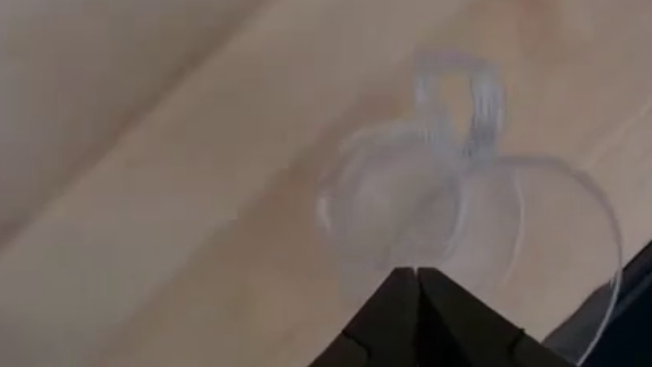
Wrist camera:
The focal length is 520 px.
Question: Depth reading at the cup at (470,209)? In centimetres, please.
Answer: 23

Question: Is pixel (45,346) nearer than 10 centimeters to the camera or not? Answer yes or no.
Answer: no

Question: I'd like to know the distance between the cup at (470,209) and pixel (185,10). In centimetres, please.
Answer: 14

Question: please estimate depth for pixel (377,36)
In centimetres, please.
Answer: 20

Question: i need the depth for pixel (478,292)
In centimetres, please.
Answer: 25

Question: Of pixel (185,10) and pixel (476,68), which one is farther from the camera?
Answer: pixel (476,68)

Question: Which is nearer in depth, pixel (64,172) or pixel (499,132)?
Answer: pixel (64,172)

